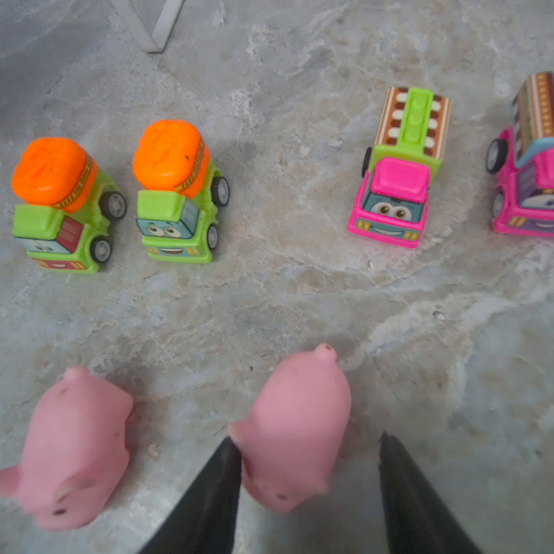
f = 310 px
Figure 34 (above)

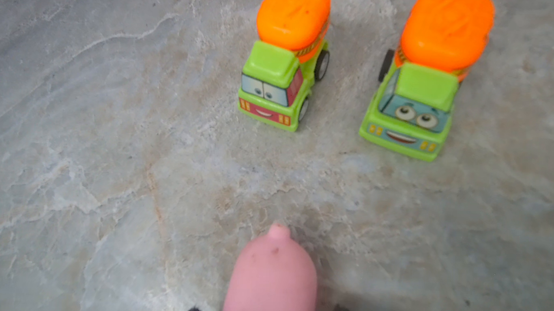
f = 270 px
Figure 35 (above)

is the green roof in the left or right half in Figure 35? right
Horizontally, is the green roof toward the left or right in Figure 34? left
